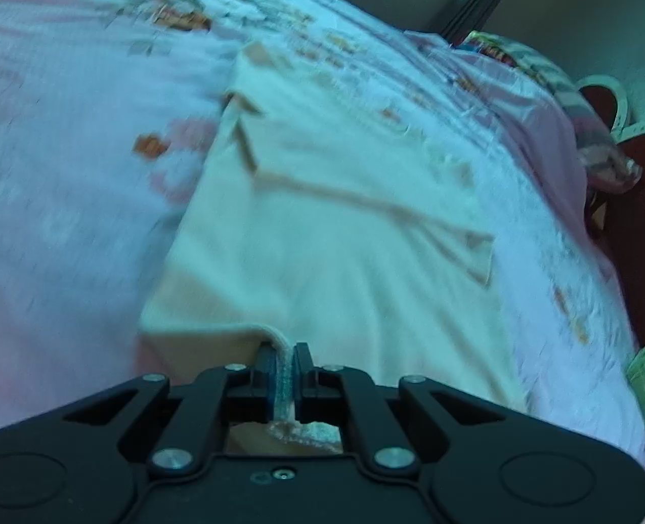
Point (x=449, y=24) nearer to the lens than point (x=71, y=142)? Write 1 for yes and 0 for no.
0
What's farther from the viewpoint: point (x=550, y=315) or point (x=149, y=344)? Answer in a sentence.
Point (x=550, y=315) lies farther out.
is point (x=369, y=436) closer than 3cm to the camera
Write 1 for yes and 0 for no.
0
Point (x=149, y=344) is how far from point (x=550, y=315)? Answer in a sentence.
I'd say 55.5cm.
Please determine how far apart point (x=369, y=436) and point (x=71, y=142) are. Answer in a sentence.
The distance is about 28.3cm.
